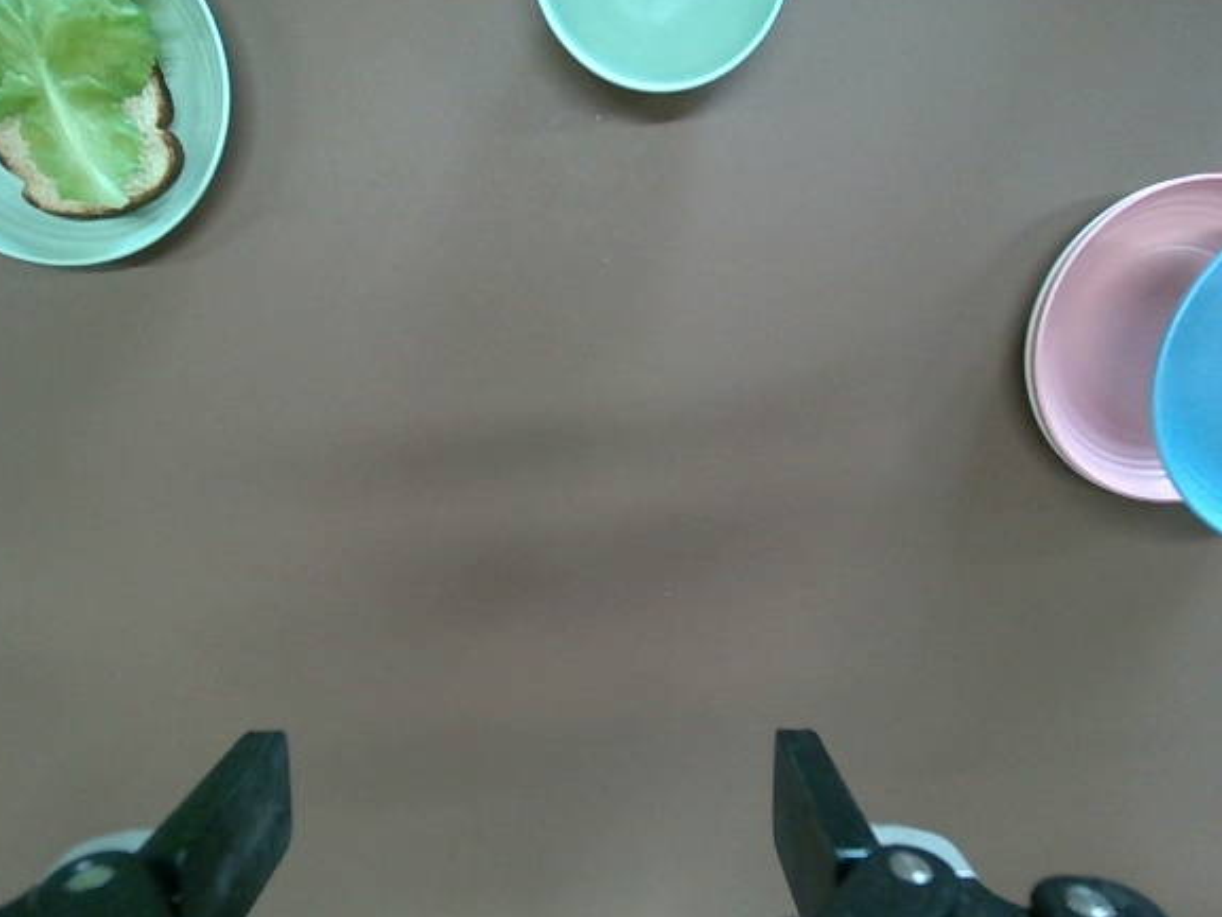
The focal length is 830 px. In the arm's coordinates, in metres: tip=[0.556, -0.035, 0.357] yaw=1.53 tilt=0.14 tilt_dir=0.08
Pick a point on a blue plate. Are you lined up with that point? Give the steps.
Blue plate: pixel (1220, 395)
Spot straight below the gripper: (558, 406)
Offset right in the picture ~ 0.350 m
Offset up in the picture ~ 0.015 m
Picture right, in the arm's axes = (cos(yaw), sin(yaw)) = (cos(1.53), sin(1.53)) = (0.041, 0.999)
Picture up, in the arm's axes = (-sin(yaw), cos(yaw)) = (-0.999, 0.041)
Move = offset right * picture right + offset up * picture up = 0.350 * (0.041, 0.999) + 0.015 * (-0.999, 0.041) = (-0.001, 0.350) m
Target = tip + move = (0.556, -0.035) + (-0.001, 0.350) = (0.555, 0.315) m
Distance to move = sqrt((-0.001)**2 + 0.350**2) = 0.350 m
Lined up (within 0.02 m)? 0.350 >= 0.02, so no
